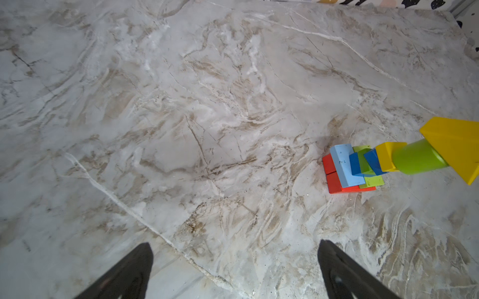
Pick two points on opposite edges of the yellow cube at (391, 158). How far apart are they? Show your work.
Physical size ≈ 3.2 cm
Opposite edges: (391, 142), (391, 171)
Apparent size = 171 − 142 = 29 px
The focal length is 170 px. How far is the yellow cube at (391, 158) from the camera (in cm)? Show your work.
Distance = focal length × physical size ÷ apparent size = 170 × 3.2 ÷ 29 = 18.8 cm
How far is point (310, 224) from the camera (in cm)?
26.4
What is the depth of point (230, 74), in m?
0.33
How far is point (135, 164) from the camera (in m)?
0.26
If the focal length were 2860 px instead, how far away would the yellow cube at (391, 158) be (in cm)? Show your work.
Distance = focal length × physical size ÷ apparent size = 2860 × 3.2 ÷ 29 = 315.6 cm
